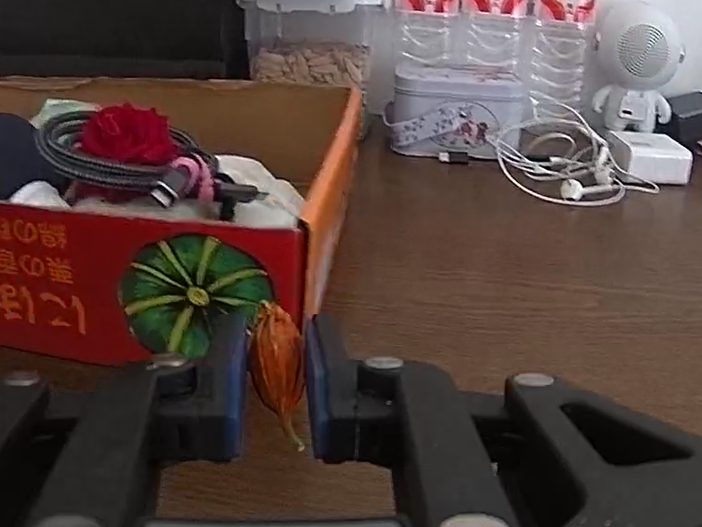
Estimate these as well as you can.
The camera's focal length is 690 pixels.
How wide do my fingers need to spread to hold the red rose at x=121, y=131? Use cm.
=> 4.4 cm
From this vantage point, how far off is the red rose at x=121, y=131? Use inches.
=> 12.9 in
